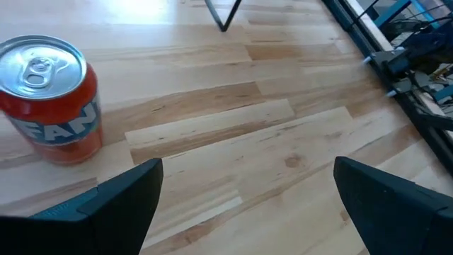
To be level with the can near (49, 103), the gripper must still advance 50 mm.
In the left-right direction, the can near (49, 103) is displaced from the claw by 129 mm to the left.
Viewed through the wrist-mounted camera, the can near (49, 103) is displaced vertically from the gripper's boresight by 21 mm up.
